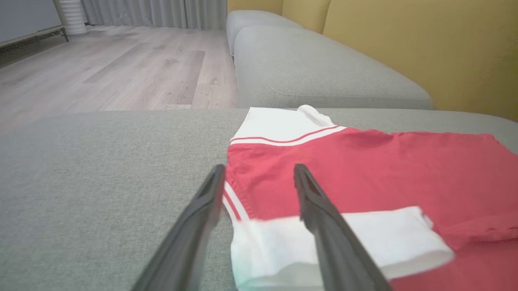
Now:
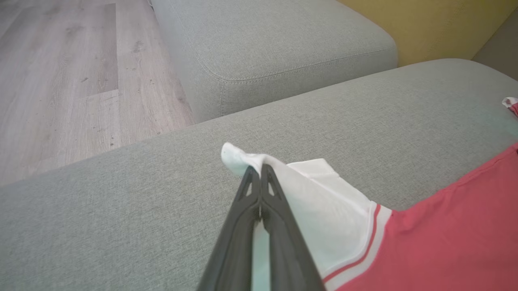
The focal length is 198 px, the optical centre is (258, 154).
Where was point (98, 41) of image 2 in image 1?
[186, 72]
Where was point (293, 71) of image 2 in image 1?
[333, 97]
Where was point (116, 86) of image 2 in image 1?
[190, 102]
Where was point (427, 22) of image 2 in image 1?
[462, 84]
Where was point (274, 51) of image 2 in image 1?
[320, 82]
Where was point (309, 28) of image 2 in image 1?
[352, 74]
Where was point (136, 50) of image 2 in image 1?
[212, 82]
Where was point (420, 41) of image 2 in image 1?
[455, 99]
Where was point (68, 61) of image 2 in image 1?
[161, 80]
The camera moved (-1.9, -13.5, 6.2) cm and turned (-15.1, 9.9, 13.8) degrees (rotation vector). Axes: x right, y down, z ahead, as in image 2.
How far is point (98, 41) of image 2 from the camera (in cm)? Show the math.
In image 1: (186, 72)
Lens distortion: too large to triangulate
Depth by eye ≈ 109.5 cm
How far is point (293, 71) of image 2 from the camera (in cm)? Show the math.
In image 1: (333, 97)
Lens distortion: small
With the camera's turn undone = (333, 97) rotated by (15.1, -9.9, -13.8) degrees = (280, 25)
Shift in y = 25 - 71 = -46 px
Pixels from centre = 25 - 154 = -129 px
Depth = (focal length × move down - pixels from centre × move ahead) / shift = (198 × (-13.5) - (-129) × 6.2) / (-46) = (-2673 - (-799.8)) / (-46) = -1873.2 / (-46) = 40.7 cm
